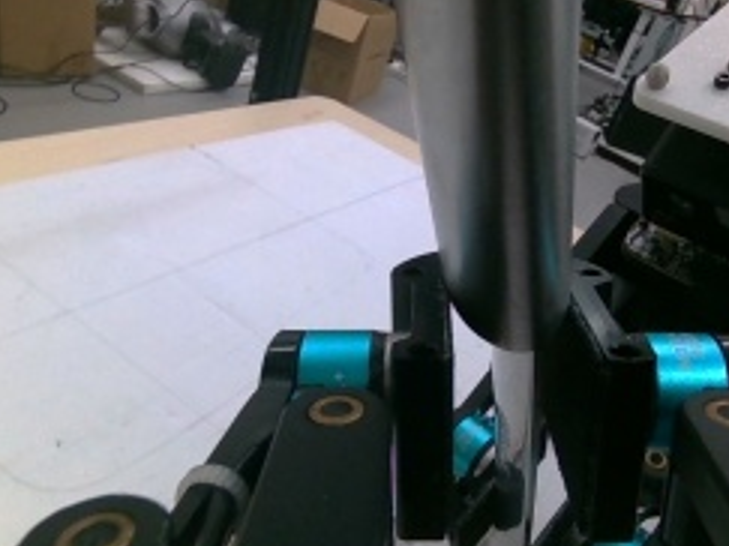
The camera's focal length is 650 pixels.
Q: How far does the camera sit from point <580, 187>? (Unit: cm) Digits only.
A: 269
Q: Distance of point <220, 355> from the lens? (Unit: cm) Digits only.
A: 36
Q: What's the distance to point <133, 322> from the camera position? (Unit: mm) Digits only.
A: 367
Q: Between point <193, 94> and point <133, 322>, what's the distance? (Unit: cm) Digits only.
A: 218
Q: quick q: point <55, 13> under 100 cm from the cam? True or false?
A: false
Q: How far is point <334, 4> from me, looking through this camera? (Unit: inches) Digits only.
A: 103
